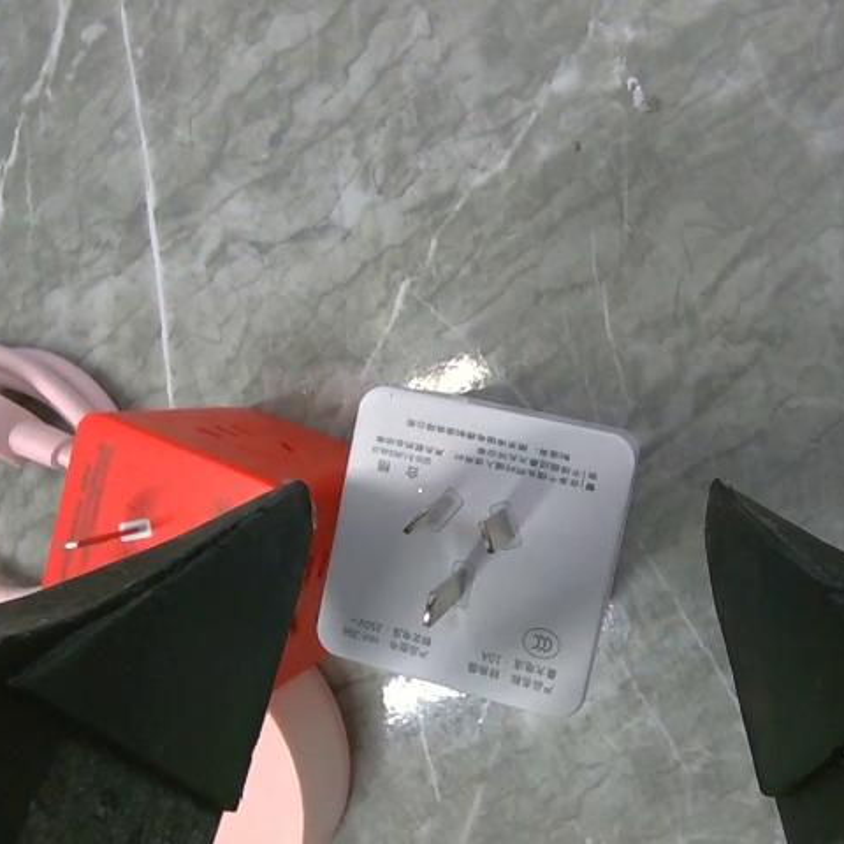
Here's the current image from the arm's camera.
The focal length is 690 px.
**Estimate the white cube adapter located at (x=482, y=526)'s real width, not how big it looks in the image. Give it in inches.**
2.3

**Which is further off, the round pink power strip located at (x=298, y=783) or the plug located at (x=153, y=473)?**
round pink power strip

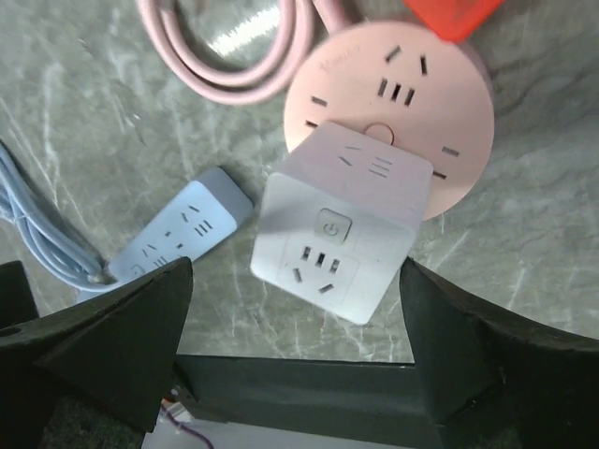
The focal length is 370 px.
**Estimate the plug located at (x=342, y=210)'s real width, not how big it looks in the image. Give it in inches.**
2.3

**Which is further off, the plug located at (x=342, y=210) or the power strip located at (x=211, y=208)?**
power strip

